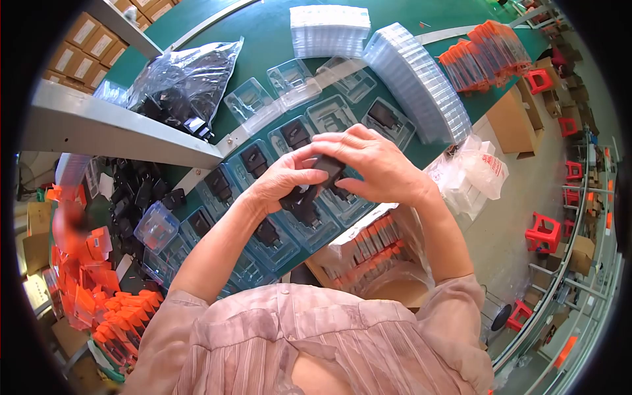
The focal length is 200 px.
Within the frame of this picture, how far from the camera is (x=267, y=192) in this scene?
27.5 centimetres

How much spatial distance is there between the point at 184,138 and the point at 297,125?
22.5 cm

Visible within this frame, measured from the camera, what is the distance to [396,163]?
227 millimetres

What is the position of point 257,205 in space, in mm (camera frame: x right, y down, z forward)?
(-97, -2, 283)

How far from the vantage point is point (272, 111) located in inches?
16.09

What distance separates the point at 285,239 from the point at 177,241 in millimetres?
288

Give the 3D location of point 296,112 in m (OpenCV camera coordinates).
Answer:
(-0.060, -0.211, 0.411)

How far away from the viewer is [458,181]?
3.768ft

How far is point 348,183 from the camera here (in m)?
0.27

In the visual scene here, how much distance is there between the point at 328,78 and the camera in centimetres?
39.7

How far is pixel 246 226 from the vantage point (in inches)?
11.26

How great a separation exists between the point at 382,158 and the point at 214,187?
0.35 m

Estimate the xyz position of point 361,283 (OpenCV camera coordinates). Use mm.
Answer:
(181, 359, 897)

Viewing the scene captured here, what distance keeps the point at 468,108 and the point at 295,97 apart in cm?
64.6

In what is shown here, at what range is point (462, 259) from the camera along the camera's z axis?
0.24 m

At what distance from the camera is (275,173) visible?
0.27 m

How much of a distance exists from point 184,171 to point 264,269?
0.34 meters

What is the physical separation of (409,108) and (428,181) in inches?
11.27
